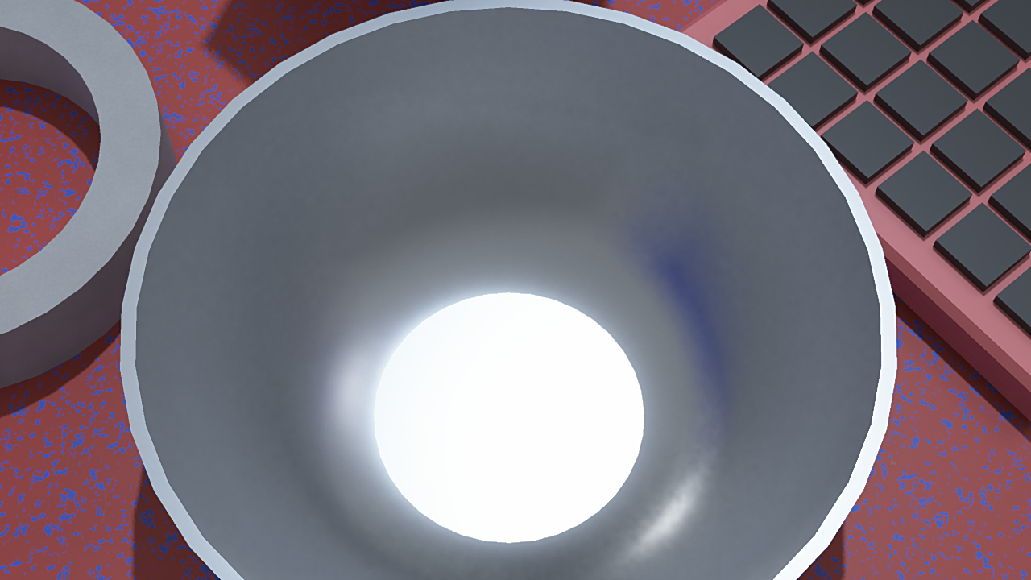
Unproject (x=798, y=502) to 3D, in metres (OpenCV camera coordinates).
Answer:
(0.057, 0.043, 0.325)

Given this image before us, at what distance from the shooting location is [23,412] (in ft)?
1.222

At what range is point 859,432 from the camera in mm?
315

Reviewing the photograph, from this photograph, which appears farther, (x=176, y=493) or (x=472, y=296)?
(x=472, y=296)

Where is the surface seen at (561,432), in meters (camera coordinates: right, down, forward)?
(0.011, 0.033, 0.366)

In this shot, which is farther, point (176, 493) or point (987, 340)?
point (987, 340)

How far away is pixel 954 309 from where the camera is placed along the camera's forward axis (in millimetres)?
371

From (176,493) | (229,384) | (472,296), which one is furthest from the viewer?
(472,296)

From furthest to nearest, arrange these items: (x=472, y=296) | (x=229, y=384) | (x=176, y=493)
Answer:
(x=472, y=296), (x=229, y=384), (x=176, y=493)

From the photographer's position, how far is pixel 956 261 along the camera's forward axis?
0.373m

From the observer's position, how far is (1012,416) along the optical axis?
37.3 cm

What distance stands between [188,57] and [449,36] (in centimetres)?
9.2

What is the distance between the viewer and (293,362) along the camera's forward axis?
0.365m

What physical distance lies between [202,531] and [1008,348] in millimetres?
186

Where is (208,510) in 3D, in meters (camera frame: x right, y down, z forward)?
(-0.061, 0.044, 0.316)

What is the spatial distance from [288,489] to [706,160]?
0.391ft

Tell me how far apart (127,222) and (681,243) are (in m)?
0.128

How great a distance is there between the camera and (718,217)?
1.203 feet

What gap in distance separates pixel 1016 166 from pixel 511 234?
0.123 metres

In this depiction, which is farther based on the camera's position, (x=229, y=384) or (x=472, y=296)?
(x=472, y=296)

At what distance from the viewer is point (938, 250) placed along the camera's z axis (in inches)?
14.83

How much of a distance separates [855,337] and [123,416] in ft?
0.551

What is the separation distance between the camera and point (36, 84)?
1.359ft
